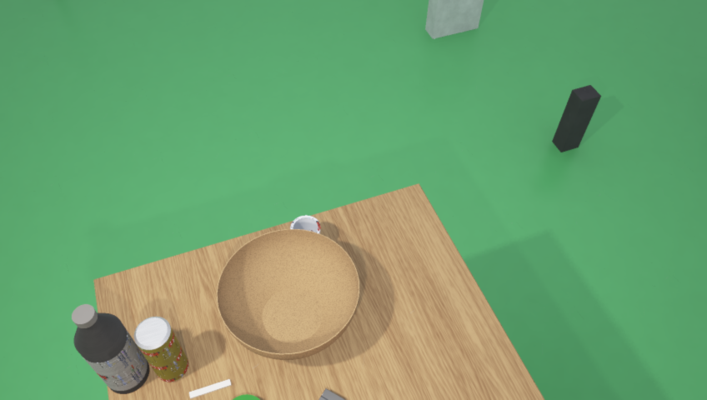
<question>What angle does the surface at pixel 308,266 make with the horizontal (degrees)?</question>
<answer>roughly 47°</answer>
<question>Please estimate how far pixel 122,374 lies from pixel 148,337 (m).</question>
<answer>roughly 0.087 m</answer>
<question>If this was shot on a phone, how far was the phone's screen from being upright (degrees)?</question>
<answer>roughly 52°</answer>
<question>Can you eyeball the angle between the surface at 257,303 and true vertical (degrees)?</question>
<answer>roughly 53°</answer>
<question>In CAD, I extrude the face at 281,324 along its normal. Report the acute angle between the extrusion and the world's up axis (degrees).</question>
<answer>roughly 0°</answer>
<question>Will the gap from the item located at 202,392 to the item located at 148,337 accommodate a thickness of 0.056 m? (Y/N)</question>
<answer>N</answer>
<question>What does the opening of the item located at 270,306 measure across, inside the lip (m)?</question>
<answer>roughly 0.228 m</answer>
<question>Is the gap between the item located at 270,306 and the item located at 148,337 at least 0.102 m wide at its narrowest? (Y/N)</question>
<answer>N</answer>
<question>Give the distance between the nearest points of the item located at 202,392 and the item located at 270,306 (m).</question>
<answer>roughly 0.065 m</answer>
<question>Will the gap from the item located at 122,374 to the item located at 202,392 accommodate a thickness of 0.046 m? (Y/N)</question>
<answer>Y</answer>
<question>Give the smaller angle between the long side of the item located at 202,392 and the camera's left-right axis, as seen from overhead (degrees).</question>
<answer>roughly 20°</answer>
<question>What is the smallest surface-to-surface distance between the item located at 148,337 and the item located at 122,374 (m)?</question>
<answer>roughly 0.011 m</answer>
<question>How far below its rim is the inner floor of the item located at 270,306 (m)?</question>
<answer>roughly 0.096 m</answer>
